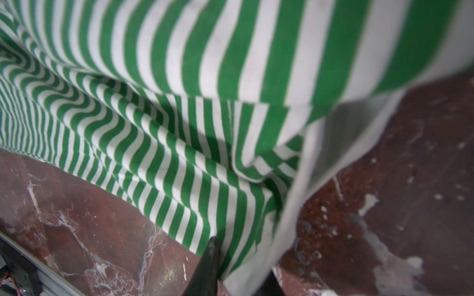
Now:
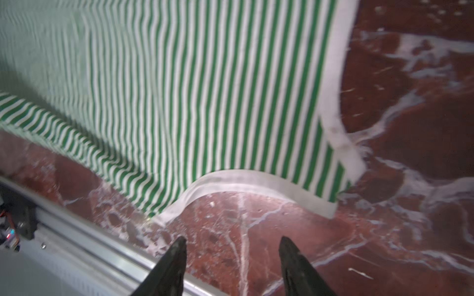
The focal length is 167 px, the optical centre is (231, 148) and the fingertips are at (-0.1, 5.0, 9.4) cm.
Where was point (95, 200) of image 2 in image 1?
[92, 280]
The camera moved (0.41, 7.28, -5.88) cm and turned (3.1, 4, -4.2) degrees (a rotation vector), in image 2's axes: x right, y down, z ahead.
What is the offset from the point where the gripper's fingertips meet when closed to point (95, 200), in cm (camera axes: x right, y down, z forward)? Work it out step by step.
Match in image 1: (92, 280)
Lens distortion: small
Without the rotation = (92, 280) rotated by (-3.1, -4, 4.2) degrees = (53, 293)
Shift in y = 293 − 200 = 93 px
Pixels from centre = 293 − 148 = 145 px
Depth = (focal length × move down − pixels from centre × move ahead) ÷ shift = (167 × 7.28 − 145 × (-5.88)) ÷ 93 = (1215.76 − (-852.6)) ÷ 93 = 2068.36 ÷ 93 = 22.2 cm
Right of the camera ≈ -18.0 cm
Down from the camera ≈ 6.5 cm
Offset = (right, down, depth) − fingertips = (-18.0, 6.5, 22.2) − (-0.1, 5.0, 9.4) = (-17.9, 1.5, 12.8) cm
Between the fingers? no
